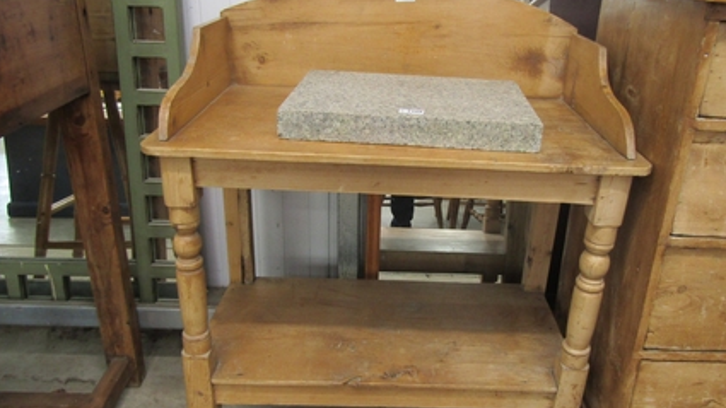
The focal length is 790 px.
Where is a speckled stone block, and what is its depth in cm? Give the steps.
Position in the image: (412, 111)
Edges: (282, 104), (538, 118)
Apparent size = √((538 − 282)² + (118 − 104)²) = 256 px
Physical size ≈ 40.6 cm
Distance from the camera = focal length × physical size ÷ apparent size = 790 × 40.6 ÷ 256 = 125.3 cm
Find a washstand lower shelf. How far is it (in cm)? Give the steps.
Position in the image: (385, 343)
Edges: (214, 340), (559, 350)
Apparent size = √((559 − 214)² + (350 − 340)²) = 345 px
Physical size ≈ 65.4 cm
Distance from the camera = focal length × physical size ÷ apparent size = 790 × 65.4 ÷ 345 = 149.8 cm
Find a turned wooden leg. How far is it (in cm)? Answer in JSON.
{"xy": [197, 340], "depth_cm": 135.6}
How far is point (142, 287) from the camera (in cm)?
181.9
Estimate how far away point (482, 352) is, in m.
1.494
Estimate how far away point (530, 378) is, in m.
1.434
